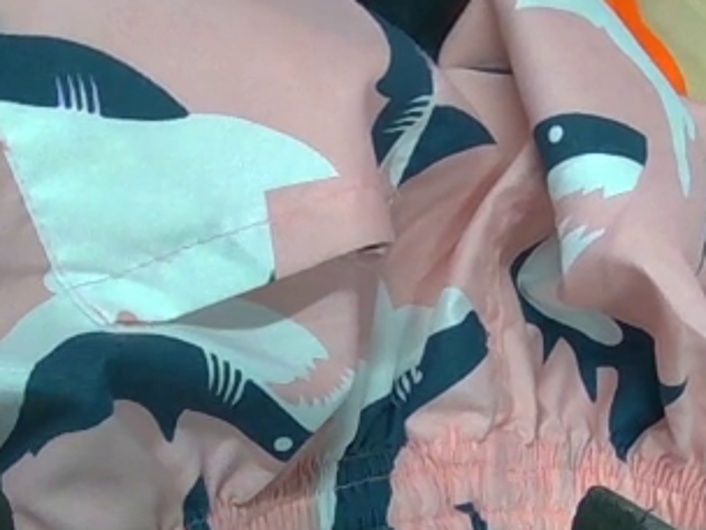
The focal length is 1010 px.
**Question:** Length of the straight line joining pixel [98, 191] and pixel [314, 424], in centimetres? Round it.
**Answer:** 7 centimetres

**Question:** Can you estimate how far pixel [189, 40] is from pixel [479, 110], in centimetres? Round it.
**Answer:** 9 centimetres

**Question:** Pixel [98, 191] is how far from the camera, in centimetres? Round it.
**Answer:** 21 centimetres

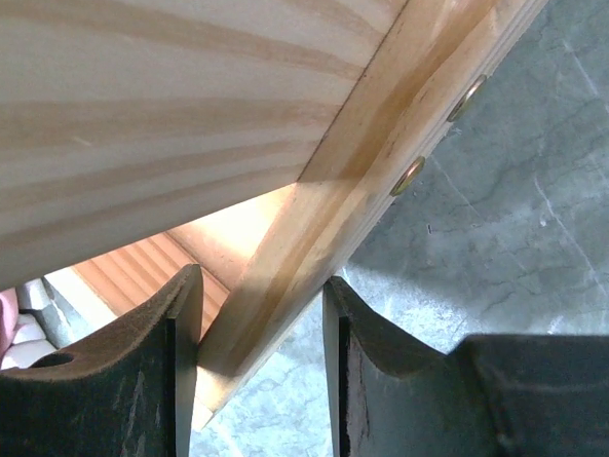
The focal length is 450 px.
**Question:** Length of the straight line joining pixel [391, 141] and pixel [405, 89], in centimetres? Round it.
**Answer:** 1 centimetre

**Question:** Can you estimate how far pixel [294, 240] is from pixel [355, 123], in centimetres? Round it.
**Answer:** 3 centimetres

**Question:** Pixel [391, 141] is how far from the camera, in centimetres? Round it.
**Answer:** 9 centimetres

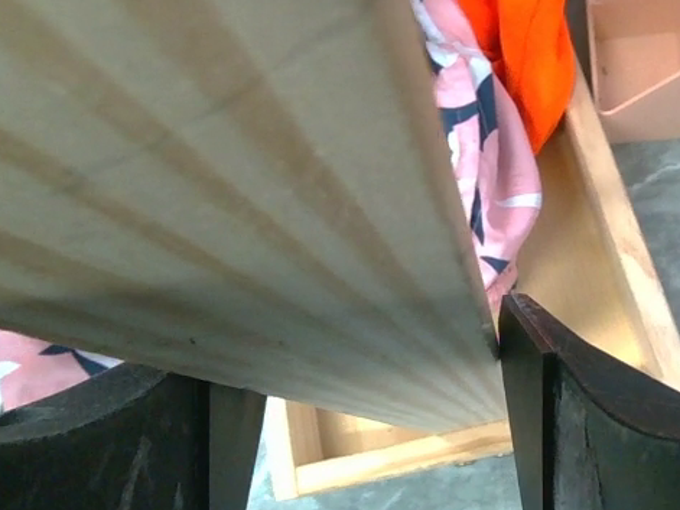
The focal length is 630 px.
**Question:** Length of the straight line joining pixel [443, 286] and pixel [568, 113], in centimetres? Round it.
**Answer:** 32 centimetres

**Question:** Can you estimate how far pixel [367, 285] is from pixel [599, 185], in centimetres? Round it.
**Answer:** 31 centimetres

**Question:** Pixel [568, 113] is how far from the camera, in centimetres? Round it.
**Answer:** 37 centimetres

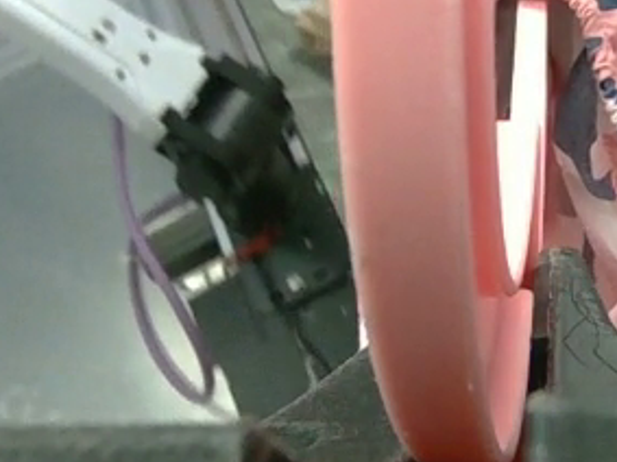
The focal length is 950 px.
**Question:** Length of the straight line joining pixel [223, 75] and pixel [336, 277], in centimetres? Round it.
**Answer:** 17 centimetres

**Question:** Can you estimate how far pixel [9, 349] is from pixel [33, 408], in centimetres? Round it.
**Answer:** 6 centimetres

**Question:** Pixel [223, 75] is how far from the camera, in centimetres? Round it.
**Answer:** 67 centimetres

